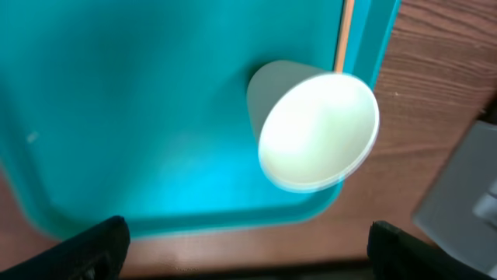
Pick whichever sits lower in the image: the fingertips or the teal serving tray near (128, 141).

the fingertips

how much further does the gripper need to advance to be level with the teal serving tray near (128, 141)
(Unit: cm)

12.3

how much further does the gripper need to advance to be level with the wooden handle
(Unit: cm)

15.4

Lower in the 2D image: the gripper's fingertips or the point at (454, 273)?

the point at (454, 273)

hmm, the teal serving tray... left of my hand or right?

left

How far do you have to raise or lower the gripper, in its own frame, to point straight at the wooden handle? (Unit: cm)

up by 4.5

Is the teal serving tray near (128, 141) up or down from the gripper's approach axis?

down

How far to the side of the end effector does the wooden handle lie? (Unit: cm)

right by 8.0

